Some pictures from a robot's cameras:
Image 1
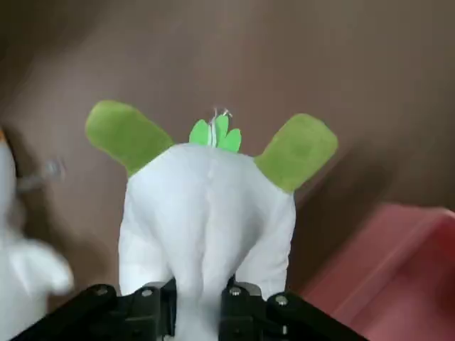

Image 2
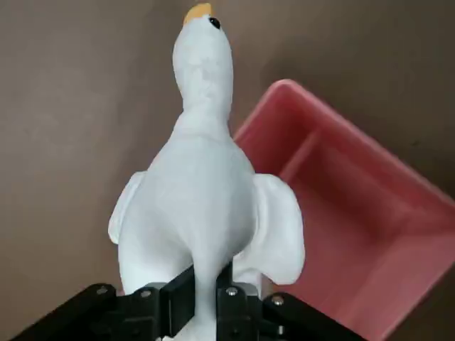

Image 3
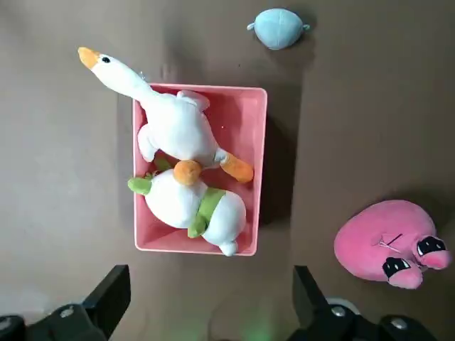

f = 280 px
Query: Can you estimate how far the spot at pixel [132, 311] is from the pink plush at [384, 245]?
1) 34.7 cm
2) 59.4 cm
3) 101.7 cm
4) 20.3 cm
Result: 2)
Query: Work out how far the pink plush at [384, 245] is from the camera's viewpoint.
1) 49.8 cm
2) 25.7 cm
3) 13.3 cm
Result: 1)
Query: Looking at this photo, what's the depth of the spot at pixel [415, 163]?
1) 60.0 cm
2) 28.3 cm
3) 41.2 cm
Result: 1)
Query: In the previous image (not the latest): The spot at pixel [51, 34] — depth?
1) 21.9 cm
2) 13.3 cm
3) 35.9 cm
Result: 3)
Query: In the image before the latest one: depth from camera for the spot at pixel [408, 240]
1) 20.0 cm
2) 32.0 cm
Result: 2)
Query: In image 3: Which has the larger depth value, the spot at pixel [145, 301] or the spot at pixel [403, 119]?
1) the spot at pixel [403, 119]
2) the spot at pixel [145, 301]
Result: 2)
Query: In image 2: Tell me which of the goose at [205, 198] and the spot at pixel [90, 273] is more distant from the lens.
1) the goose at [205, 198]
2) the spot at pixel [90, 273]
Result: 2)
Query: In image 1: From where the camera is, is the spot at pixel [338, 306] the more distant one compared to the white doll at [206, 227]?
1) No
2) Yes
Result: 2)
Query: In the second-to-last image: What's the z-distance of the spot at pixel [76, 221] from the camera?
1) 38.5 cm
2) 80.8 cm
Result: 1)
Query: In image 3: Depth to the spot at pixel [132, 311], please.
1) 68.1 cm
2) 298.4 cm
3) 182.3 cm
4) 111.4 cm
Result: 1)
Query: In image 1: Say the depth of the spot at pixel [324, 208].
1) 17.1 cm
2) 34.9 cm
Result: 2)
